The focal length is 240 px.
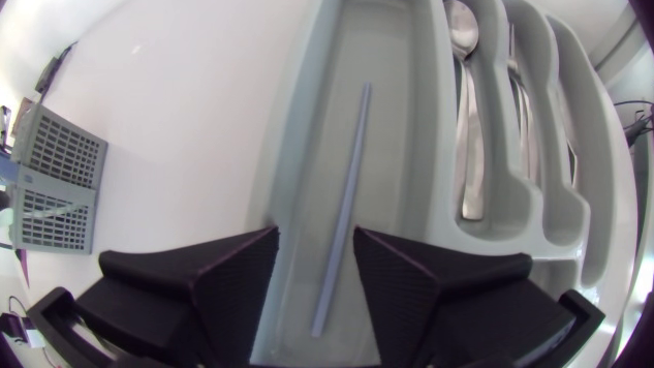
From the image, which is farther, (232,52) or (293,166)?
(232,52)

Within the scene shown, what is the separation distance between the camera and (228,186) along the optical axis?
6.25 inches

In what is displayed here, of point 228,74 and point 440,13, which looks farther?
point 228,74

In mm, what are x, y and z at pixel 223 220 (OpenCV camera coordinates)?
(-73, 27, 154)

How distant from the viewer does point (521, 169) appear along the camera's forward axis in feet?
0.379

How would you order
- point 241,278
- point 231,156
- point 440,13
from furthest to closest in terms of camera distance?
point 231,156
point 440,13
point 241,278

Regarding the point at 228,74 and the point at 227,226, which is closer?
the point at 227,226

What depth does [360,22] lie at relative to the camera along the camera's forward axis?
0.177m

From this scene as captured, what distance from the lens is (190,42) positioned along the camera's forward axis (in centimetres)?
20.1

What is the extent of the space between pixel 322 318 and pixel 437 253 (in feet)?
0.310

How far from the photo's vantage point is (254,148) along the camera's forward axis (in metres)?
0.163

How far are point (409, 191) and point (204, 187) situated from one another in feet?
0.474

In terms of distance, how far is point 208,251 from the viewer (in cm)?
7.1

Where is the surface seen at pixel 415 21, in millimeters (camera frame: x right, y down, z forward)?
(79, -140, 158)

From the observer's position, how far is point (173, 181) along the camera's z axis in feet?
0.542

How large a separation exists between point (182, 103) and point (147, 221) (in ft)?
0.372

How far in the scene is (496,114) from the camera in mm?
134

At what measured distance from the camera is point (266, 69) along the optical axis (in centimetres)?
17.7

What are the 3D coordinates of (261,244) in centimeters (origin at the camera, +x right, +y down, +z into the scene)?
(-2.9, 2.7, 9.9)

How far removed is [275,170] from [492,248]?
4.49 inches

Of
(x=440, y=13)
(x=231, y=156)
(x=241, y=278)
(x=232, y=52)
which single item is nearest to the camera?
(x=241, y=278)

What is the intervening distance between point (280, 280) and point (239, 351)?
6.7 centimetres

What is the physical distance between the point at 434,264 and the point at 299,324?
109 millimetres
